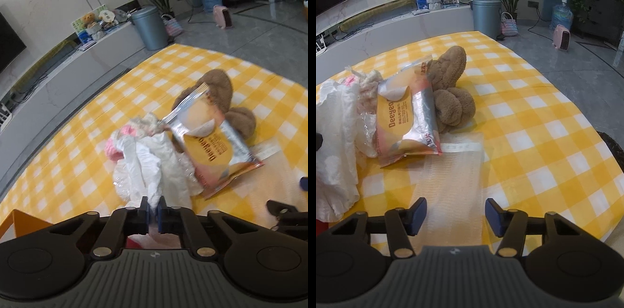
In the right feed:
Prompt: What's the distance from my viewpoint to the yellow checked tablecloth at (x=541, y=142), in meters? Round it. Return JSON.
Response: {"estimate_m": 0.21}

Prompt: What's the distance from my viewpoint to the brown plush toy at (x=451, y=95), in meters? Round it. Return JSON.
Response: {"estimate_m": 0.19}

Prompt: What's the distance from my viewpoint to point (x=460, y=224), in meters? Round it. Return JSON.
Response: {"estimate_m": 0.15}

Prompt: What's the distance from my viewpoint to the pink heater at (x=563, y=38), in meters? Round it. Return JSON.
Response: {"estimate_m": 1.17}

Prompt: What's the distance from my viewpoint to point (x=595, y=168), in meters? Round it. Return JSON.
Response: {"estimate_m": 0.19}

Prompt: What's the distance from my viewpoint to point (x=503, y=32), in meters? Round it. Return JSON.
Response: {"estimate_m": 1.37}

